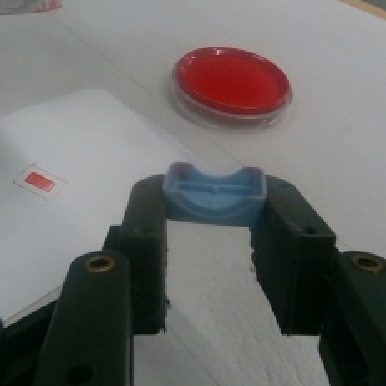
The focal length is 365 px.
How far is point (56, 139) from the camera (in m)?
0.197
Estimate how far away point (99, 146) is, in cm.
19.8
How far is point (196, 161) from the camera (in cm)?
19.9
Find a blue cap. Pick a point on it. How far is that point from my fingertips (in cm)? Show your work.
Where the fingertips would meet: at (207, 206), depth: about 11.2 cm
Blue cap: at (213, 194), depth: about 8.0 cm
Forward = object depth - fingertip depth = 8.0 - 11.2 = -3.2 cm
Right of the fingertips: about -0.1 cm
Down from the fingertips: about -0.4 cm
Distance = sqrt(forward^2 + right^2 + down^2) = sqrt((-3.2)^2 + (-0.1)^2 + (-0.4)^2) = 3.2 cm
